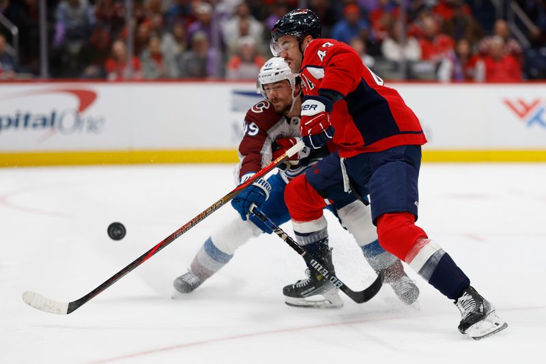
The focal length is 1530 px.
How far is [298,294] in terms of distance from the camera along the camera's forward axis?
582 cm

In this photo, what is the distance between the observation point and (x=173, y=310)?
18.4 ft

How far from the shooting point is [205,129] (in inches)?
603

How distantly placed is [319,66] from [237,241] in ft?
3.92

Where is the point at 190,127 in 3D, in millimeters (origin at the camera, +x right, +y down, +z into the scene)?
(-831, -547, 15328)

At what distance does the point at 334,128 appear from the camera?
17.7 ft

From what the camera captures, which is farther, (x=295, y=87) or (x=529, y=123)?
(x=529, y=123)

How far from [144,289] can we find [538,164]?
9.65 m

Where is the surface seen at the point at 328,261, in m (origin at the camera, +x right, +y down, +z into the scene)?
(0.21, 0.31, 5.87)

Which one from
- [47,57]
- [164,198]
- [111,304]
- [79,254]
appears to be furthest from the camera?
[47,57]

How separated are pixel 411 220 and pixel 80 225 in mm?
4538

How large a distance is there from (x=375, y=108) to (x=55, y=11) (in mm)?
10208

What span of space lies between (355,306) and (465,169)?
359 inches

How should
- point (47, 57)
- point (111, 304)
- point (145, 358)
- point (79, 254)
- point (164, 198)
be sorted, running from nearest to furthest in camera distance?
point (145, 358)
point (111, 304)
point (79, 254)
point (164, 198)
point (47, 57)

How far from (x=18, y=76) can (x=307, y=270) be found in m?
9.22

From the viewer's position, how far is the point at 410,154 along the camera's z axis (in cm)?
514

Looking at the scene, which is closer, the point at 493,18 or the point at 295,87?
the point at 295,87

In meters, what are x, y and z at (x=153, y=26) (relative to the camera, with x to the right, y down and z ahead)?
(-1.20, -1.57, 15.45)

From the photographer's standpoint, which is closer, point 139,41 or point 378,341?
point 378,341

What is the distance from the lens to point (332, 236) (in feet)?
25.5

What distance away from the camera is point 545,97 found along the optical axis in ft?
51.1

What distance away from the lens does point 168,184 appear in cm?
1262

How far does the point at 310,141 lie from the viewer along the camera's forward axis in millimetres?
5109
